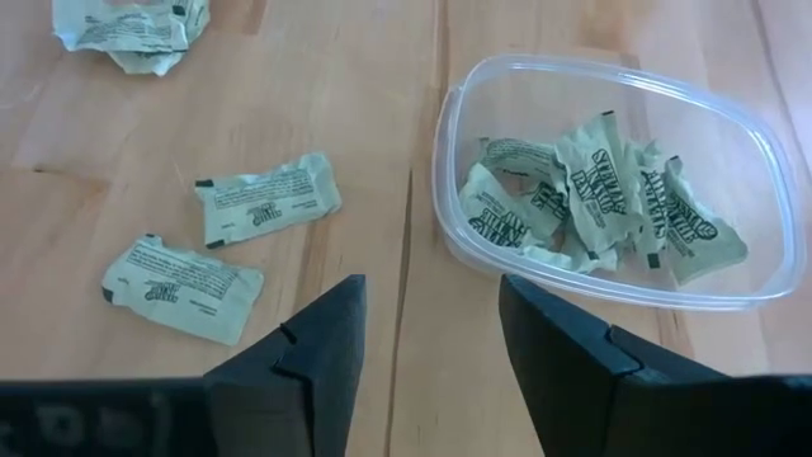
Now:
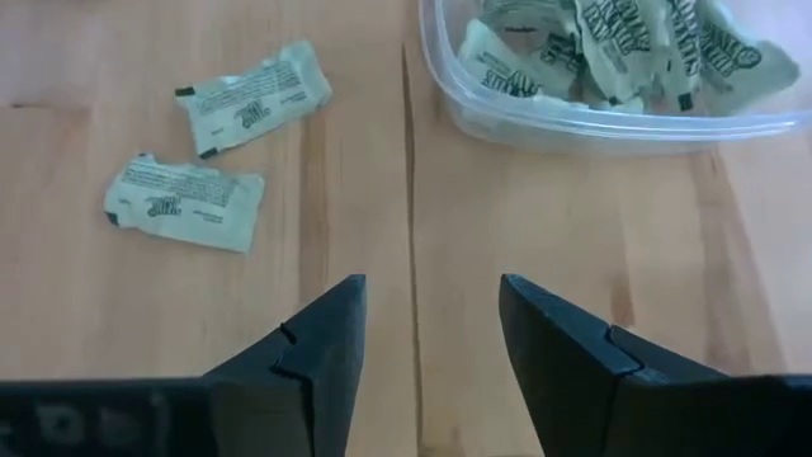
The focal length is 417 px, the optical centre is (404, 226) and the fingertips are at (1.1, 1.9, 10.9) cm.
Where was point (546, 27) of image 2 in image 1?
[538, 176]
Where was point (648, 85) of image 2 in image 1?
[623, 241]
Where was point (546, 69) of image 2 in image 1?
[535, 212]
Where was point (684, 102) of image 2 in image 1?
[652, 260]
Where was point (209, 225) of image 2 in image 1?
[202, 316]
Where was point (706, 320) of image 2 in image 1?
out of view
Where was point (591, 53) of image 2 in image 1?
[576, 209]
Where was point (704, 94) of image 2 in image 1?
[670, 254]
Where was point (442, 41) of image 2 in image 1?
[448, 172]
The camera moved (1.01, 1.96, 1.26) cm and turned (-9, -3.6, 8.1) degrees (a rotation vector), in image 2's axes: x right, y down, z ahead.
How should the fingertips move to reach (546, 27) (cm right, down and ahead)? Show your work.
In image 1: (538, 176)
Lens distortion: small
Corrected for the turn = (538, 176) rotated by (9, 3.6, -8.1) degrees = (559, 84)
Disparity in y = 84 - 27 = 57 px
Pixels from centre = 84 - 226 = -142 px
Depth = (focal length · move down - pixels from centre · move ahead) / disparity = (417 · 1.96 - (-142) · 1.26) / 57 = (817.32 - (-178.92)) / 57 = 996.24 / 57 = 17.5 cm
Right of the camera = (x - centre x) · depth / focal length = (546 - 404) · 17.5 / 417 = 6.0 cm
Down from the camera = (y - centre y) · depth / focal length = (27 - 226) · 17.5 / 417 = -8.4 cm
Offset = (right, down, depth) - fingertips = (6.0, -8.4, 17.5) - (1.1, 1.9, 10.9) = (4.9, -10.3, 6.6) cm
Is that point where the fingertips would close? no
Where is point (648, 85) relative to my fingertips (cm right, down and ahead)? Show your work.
In image 1: (623, 241)
Lens distortion: small
Corrected for the turn = (623, 241) rotated by (9, 3.6, -8.1) degrees = (656, 140)
Disparity in y = 140 - 85 = 55 px
Pixels from centre = 140 - 226 = -86 px
Depth = (focal length · move down - pixels from centre · move ahead) / disparity = (417 · 1.96 - (-86) · 1.26) / 55 = (817.32 - (-108.36)) / 55 = 925.68 / 55 = 16.8 cm
Right of the camera ≈ 10.0 cm
Down from the camera ≈ -5.7 cm
Offset = (right, down, depth) - fingertips = (10.0, -5.7, 16.8) - (1.1, 1.9, 10.9) = (8.9, -7.6, 5.9) cm
Is that point where the fingertips would close? no
